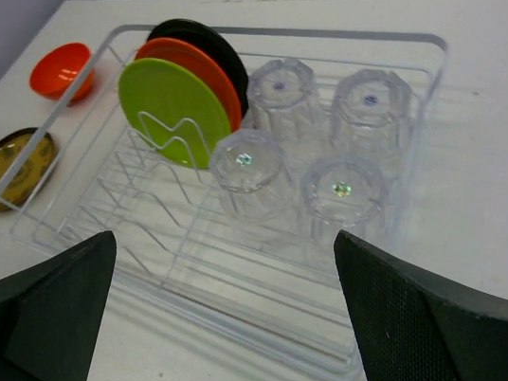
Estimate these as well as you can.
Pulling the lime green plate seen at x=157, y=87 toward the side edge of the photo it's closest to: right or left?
left
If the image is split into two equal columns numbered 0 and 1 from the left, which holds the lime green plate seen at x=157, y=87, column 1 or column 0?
column 0
